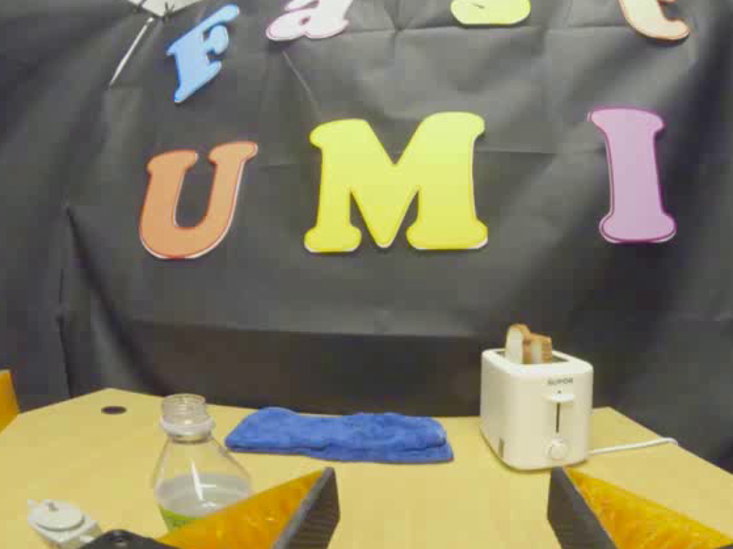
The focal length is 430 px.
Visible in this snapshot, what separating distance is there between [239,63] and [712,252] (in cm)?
120.0

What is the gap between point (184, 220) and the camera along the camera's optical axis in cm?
91.0

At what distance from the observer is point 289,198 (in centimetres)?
87.6

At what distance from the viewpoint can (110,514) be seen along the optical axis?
32.8 centimetres

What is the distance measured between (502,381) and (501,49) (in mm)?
807

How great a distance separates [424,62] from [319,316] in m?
0.661

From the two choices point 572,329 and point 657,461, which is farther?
point 572,329

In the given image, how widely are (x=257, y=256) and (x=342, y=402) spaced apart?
373 mm

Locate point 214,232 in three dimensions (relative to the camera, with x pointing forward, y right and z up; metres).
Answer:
(0.897, -0.332, 0.109)

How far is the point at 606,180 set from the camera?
72.4 cm

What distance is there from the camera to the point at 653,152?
69.5 centimetres

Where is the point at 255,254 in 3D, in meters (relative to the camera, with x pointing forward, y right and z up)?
(0.869, -0.229, 0.050)

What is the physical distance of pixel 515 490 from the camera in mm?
424

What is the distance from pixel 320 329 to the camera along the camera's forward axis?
0.822 m

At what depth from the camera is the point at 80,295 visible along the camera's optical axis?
85.7cm

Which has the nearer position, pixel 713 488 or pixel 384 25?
pixel 713 488

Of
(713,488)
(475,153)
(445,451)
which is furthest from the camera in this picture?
(475,153)
